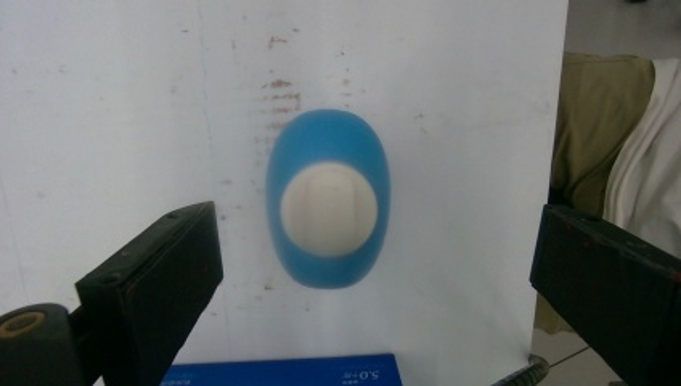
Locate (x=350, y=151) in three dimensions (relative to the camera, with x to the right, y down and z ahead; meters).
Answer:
(0.004, -0.016, 0.131)

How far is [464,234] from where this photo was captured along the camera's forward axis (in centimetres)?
31.5

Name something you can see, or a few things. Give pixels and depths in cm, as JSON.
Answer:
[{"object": "white cap", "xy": [326, 209], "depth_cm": 10.6}]

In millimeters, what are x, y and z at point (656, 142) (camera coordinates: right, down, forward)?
(344, -56, 377)

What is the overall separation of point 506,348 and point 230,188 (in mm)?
302

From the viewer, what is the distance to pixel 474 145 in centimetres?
30.1

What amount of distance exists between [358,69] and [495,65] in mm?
114

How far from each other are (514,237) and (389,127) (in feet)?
0.50

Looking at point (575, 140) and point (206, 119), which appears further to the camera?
point (575, 140)

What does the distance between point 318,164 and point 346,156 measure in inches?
0.76

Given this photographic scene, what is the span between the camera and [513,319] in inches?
13.11

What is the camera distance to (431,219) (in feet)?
1.02

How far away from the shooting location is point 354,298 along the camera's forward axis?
32.2cm

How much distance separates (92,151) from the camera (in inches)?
11.23

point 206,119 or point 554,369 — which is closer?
point 206,119

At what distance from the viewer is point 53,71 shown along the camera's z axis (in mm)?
272

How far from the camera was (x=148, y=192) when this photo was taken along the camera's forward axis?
11.58 inches

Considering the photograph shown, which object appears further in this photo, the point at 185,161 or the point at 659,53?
the point at 659,53
